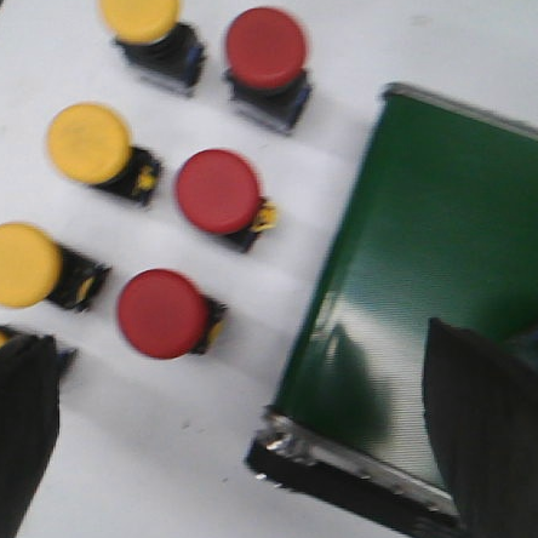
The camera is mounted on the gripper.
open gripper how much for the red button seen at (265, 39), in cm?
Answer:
3.5 centimeters
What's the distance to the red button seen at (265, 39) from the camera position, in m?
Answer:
0.262 meters
